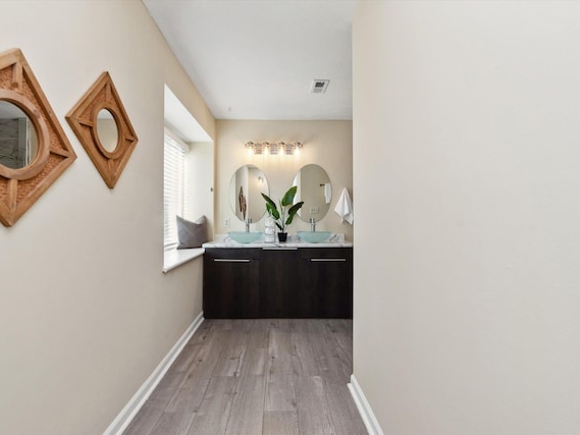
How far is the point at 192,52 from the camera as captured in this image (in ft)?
8.41

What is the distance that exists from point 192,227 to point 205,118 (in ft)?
4.35

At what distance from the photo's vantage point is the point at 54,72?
1.21 metres

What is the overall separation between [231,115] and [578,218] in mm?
4031

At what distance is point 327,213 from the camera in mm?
4365

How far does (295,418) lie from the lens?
1.84 m

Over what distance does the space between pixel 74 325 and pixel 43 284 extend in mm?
281

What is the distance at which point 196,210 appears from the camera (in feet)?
13.6

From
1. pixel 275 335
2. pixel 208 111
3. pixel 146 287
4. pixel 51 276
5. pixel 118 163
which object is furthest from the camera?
pixel 208 111

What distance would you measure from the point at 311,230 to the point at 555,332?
371cm

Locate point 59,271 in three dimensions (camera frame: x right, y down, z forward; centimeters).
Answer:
(-94, 22, 123)

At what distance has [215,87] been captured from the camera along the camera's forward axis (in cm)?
323

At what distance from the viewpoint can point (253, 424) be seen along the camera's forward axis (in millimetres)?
1773

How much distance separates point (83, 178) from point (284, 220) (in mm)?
2991

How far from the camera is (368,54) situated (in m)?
1.76

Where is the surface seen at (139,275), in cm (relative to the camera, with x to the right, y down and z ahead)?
(-96, 37, 194)

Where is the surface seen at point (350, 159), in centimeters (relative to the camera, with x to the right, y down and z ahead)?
(83, -81, 437)

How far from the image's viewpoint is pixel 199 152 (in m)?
4.15

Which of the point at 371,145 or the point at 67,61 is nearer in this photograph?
the point at 67,61

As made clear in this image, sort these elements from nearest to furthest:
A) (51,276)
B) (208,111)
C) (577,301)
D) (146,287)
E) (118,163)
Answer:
(577,301)
(51,276)
(118,163)
(146,287)
(208,111)

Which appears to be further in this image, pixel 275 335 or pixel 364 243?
pixel 275 335

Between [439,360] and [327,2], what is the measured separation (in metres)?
2.09

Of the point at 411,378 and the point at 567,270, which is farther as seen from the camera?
the point at 411,378
